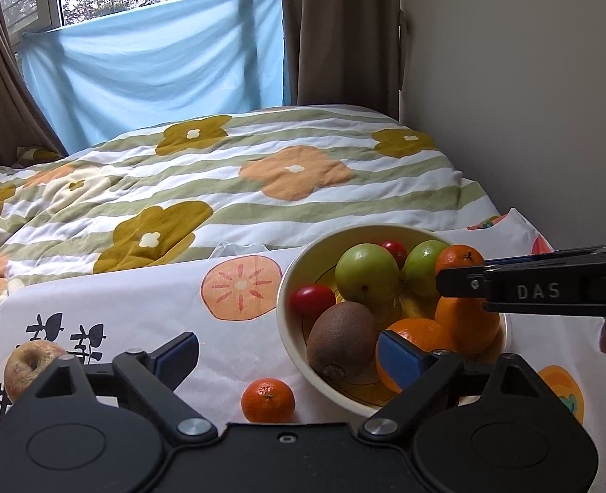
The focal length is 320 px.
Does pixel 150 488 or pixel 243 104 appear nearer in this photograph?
pixel 150 488

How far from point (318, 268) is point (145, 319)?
17.5cm

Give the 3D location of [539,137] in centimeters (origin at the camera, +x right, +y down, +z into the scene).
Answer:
(65.6, -31.0, 65.4)

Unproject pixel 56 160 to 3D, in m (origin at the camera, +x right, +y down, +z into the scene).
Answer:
(-1.226, -0.457, 1.187)

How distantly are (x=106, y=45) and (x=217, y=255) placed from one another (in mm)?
1365

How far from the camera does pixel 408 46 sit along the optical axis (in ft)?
3.684

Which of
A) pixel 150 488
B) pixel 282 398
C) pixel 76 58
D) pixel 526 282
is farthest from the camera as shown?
pixel 76 58

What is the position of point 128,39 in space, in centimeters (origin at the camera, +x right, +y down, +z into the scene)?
(-78.7, -97.6, 106.1)

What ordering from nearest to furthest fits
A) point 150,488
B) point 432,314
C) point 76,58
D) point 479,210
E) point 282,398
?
point 150,488, point 282,398, point 432,314, point 479,210, point 76,58

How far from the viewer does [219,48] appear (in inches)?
48.61

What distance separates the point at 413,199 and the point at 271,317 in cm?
56.7

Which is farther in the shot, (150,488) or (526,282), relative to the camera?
(526,282)

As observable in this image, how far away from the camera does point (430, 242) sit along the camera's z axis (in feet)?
0.889

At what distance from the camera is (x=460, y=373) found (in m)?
0.088

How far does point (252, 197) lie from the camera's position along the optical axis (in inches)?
29.16

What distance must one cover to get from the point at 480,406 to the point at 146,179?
0.985m

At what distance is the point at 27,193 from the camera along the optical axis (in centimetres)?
79.3

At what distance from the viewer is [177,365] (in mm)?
118

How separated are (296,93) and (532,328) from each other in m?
1.399

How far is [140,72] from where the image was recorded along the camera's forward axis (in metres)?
1.185

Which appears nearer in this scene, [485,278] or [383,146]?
[485,278]

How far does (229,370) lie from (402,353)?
0.168m

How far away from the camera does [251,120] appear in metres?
1.088
